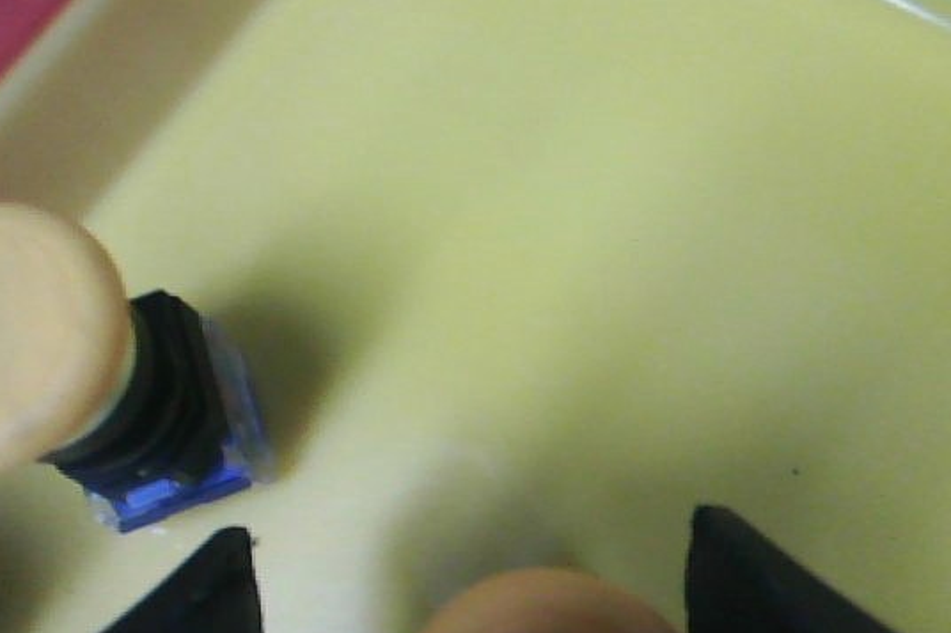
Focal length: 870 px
- Does the pale yellow button at (16, 332) sit on the left-hand side of the gripper in this picture?
- yes
- Along the gripper's pointing direction, how far is the fingertip plane from the pale yellow button at (16, 332)? Answer in cm. Use a full sentence.
- Measured along the approach axis, the fingertips are short of the pale yellow button at (16, 332) by 1.2 centimeters.
- Up or down in the image to point at the pale yellow button at (16, 332)? Use a full sentence.
- In this camera frame, the fingers aim at the pale yellow button at (16, 332) once they move up.
